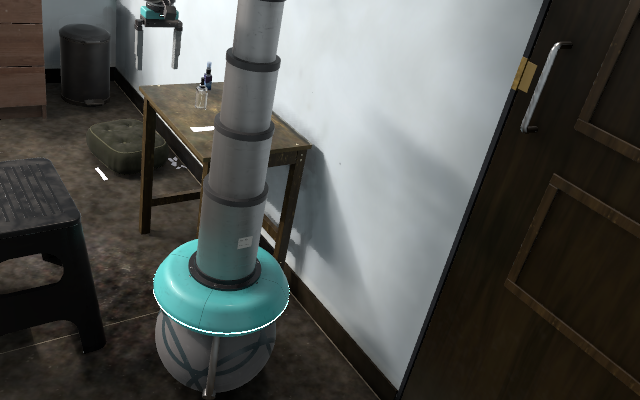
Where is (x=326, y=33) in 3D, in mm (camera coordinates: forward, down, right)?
(1774, -497, 19)

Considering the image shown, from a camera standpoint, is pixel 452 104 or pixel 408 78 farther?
pixel 408 78

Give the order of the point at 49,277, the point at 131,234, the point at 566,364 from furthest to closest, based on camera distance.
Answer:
the point at 131,234 > the point at 49,277 > the point at 566,364

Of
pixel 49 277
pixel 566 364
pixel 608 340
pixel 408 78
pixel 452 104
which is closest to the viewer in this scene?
pixel 608 340

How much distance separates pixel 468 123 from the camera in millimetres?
1384

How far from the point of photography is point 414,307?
1.638 m

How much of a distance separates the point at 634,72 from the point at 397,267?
81.6 centimetres

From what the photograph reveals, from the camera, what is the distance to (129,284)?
2.044m

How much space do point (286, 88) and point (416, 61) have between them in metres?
0.622

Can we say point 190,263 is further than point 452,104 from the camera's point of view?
Yes

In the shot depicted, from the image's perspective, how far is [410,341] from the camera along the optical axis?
1674mm

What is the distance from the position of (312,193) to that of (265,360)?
57.9 centimetres

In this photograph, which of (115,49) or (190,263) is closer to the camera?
(190,263)

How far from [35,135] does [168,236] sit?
984mm

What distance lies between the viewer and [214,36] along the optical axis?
7.793 ft

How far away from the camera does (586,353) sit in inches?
48.23

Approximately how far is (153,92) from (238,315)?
2.921 feet

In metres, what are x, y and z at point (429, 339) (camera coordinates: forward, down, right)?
(1.611, 0.378, 0.297)

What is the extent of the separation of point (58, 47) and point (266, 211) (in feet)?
5.906

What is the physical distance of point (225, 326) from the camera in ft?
4.796

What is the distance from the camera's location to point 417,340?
1.647 m

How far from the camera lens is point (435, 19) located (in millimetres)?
1418

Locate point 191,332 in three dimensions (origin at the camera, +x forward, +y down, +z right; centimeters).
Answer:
(153.9, 34.3, -33.3)
